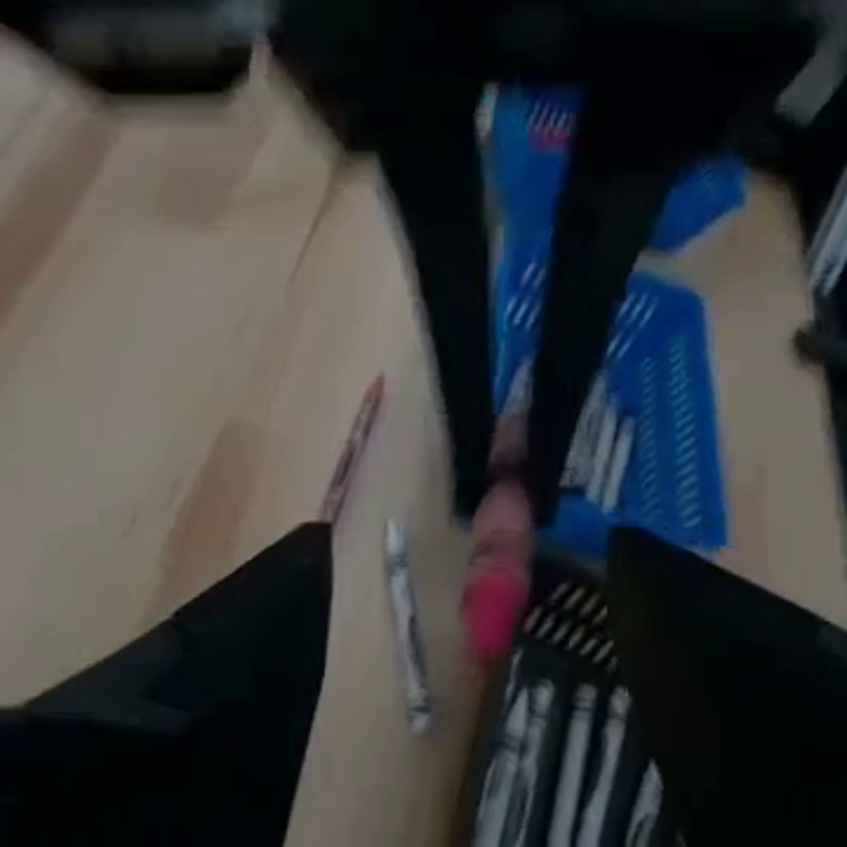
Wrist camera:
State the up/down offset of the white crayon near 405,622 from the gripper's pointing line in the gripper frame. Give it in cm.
13 centimetres down.
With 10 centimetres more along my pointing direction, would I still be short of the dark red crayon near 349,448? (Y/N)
Y.
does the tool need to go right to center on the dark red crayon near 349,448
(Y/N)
N.
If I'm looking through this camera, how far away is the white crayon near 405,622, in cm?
Approximately 32 centimetres.
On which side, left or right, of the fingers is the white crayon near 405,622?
Left.
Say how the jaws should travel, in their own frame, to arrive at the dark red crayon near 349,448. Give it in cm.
4 centimetres left, 7 centimetres down and 24 centimetres forward.
